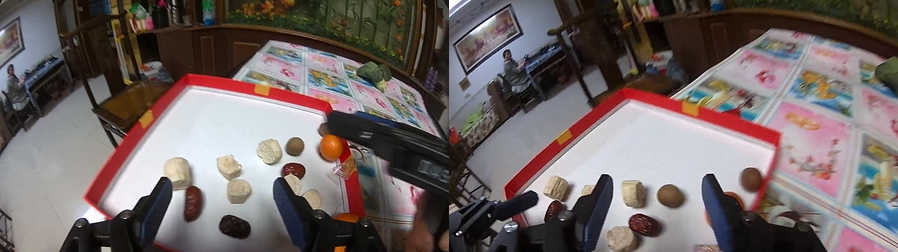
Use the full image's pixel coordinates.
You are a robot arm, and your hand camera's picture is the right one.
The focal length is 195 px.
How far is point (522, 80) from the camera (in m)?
2.847
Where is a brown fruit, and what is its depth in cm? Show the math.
Location: (670, 195)
Edge pixels: (658, 189), (684, 202)
Apparent span = √((684 − 658)² + (202 − 189)²) = 29 px
Actual span ≈ 2.7 cm
Distance from the camera = focal length × actual span ÷ apparent span = 195 × 2.7 ÷ 29 = 18.2 cm
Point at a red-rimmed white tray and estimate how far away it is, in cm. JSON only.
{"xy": [564, 136], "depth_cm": 26.6}
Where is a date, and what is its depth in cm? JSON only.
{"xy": [644, 224], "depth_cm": 15.1}
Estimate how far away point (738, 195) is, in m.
0.165
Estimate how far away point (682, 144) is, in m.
0.233
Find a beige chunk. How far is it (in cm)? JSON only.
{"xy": [633, 193], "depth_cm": 16.8}
